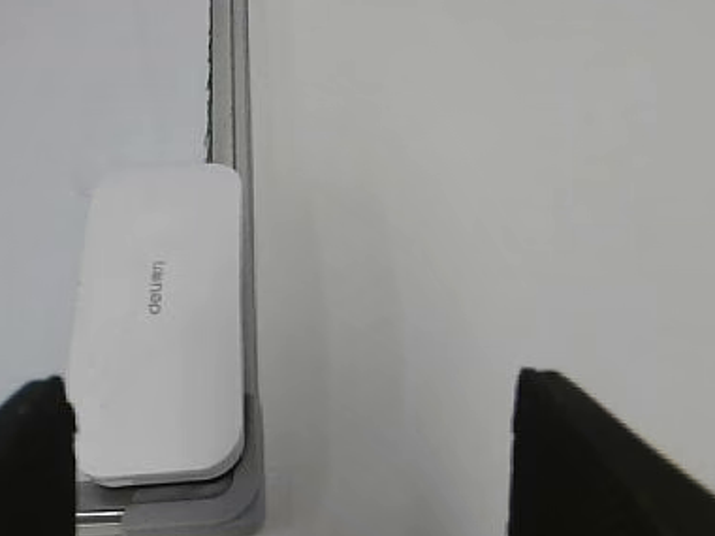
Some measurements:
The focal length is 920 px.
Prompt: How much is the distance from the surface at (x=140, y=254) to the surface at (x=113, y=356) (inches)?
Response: 1.8

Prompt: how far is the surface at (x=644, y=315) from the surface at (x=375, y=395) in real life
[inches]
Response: 4.6

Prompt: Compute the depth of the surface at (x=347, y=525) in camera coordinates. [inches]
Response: 13.1

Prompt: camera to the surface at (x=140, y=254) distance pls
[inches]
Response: 13.8

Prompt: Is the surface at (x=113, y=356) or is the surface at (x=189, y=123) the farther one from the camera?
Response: surface at (x=189, y=123)

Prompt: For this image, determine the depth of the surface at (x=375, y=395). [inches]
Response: 14.2

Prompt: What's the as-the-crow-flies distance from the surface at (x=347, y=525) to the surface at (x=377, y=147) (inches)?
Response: 7.0

